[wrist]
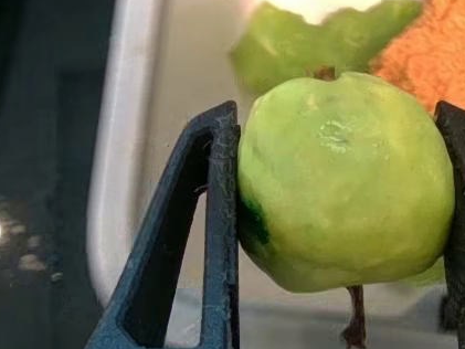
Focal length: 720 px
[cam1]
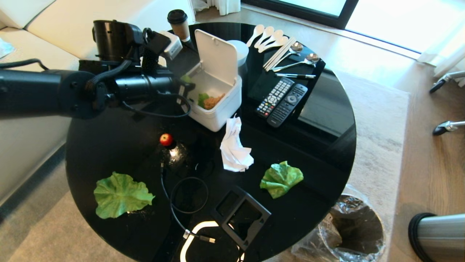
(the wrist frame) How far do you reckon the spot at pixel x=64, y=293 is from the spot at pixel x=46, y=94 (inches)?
3.0 inches
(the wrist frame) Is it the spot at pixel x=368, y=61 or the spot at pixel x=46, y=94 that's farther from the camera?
The spot at pixel x=46, y=94
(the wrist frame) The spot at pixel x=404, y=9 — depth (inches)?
9.7 inches
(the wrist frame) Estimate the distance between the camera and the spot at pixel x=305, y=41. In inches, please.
9.9 inches
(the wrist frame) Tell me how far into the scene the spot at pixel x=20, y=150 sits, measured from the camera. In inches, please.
11.1 inches
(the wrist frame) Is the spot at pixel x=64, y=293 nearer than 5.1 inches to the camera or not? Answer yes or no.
No
